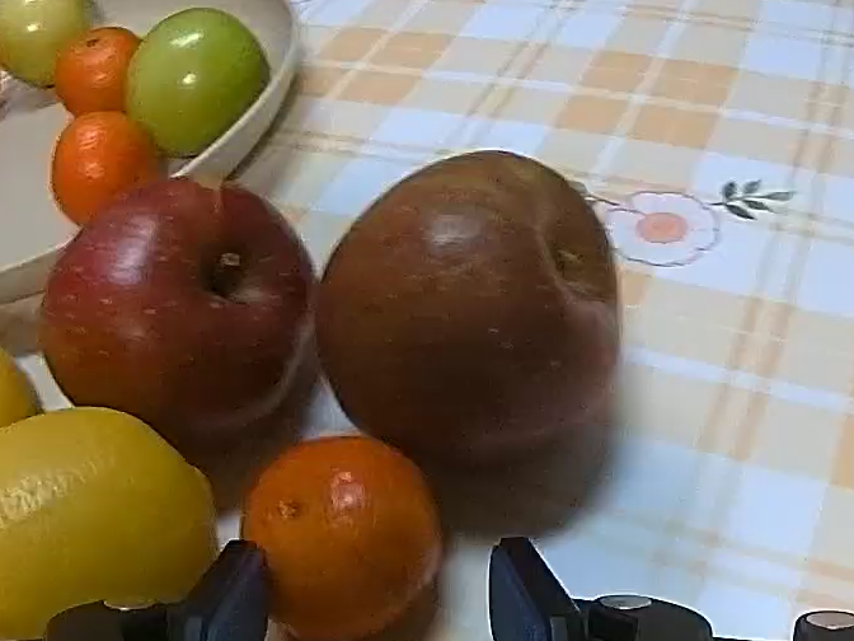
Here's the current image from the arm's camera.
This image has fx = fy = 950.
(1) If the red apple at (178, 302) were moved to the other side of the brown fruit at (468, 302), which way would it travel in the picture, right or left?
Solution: right
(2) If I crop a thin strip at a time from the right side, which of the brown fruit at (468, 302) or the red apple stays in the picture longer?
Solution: the red apple
